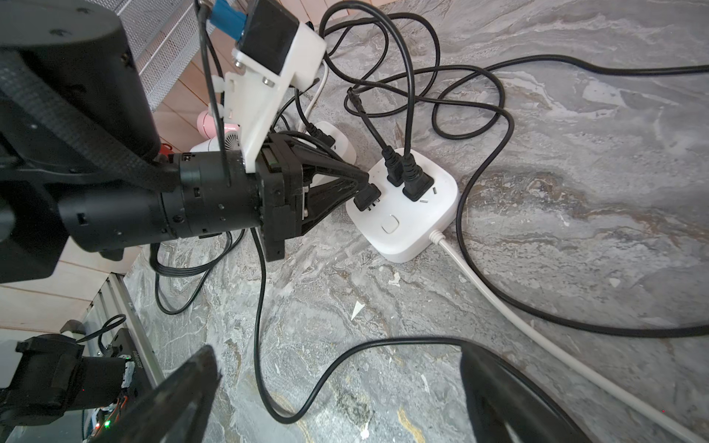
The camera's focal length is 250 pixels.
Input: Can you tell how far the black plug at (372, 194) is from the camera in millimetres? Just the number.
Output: 256
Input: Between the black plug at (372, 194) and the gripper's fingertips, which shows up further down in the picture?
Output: the gripper's fingertips
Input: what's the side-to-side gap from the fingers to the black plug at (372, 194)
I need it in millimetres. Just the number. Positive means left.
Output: -31
